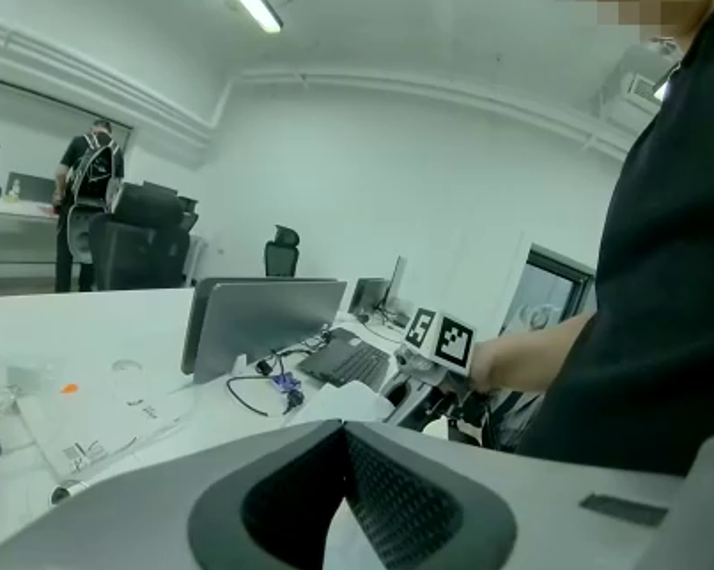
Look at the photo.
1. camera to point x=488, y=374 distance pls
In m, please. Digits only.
0.338
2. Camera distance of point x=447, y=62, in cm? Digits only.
222.9
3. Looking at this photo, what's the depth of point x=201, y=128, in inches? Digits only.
109.3
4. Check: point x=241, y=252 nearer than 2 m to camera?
no
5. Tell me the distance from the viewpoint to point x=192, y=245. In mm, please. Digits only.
3157
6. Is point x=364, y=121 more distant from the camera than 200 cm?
yes
